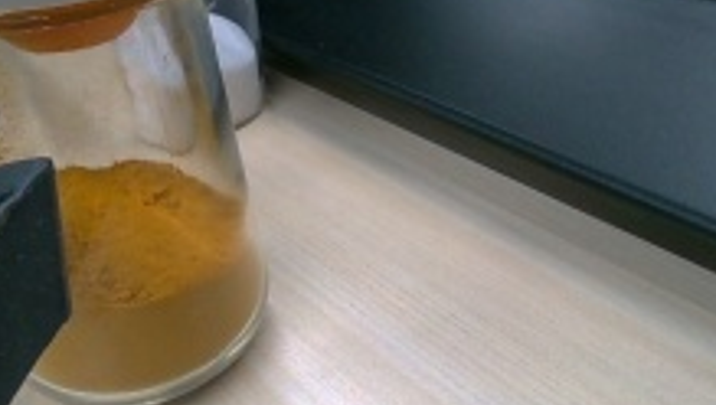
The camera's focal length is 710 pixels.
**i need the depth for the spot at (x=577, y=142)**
261mm

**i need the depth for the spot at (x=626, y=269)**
224mm

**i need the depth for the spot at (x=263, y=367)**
196mm

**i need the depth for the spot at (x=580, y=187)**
242mm

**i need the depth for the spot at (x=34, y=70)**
130mm

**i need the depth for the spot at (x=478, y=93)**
291mm

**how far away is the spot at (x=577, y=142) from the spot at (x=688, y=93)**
64mm

